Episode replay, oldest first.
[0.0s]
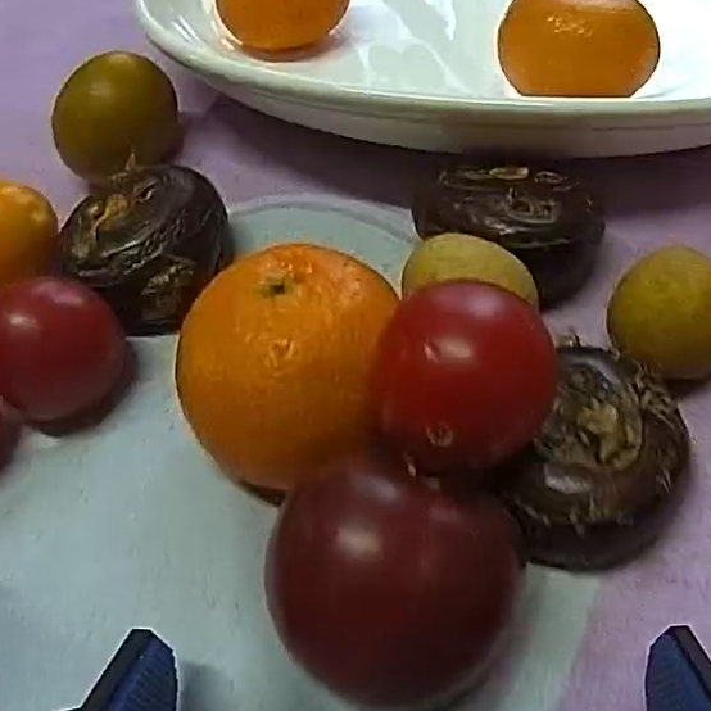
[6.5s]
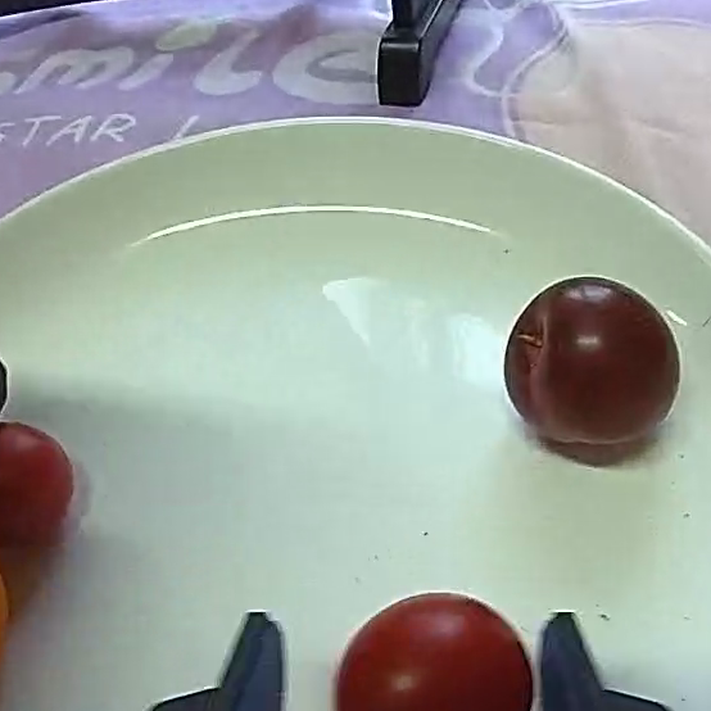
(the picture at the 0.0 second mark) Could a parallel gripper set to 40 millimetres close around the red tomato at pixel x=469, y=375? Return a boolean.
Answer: true
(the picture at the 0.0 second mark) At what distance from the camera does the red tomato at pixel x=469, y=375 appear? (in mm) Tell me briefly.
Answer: Depth: 112 millimetres.
